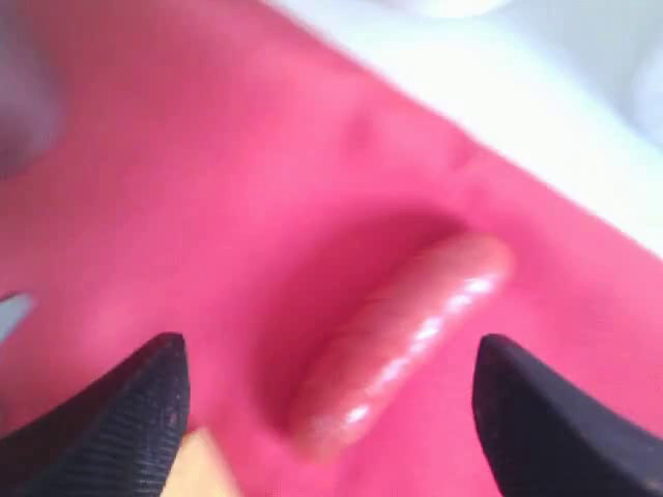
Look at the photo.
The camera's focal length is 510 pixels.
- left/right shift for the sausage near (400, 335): 0.8 inches right.
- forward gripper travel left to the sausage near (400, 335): 1.6 inches.
